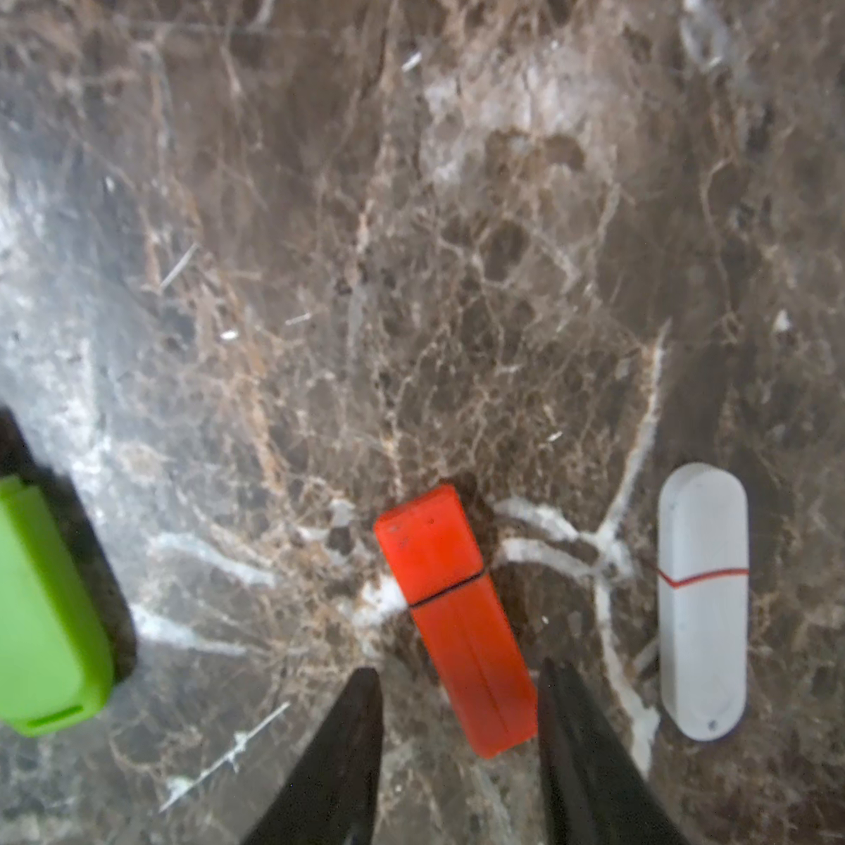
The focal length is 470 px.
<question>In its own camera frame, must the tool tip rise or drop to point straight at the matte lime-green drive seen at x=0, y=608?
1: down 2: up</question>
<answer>2: up</answer>
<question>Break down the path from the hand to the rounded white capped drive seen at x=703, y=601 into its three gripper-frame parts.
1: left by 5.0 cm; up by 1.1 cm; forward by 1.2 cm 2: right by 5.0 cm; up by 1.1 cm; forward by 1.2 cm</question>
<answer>2: right by 5.0 cm; up by 1.1 cm; forward by 1.2 cm</answer>
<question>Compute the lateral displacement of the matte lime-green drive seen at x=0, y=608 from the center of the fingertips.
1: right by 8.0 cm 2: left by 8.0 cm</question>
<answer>2: left by 8.0 cm</answer>
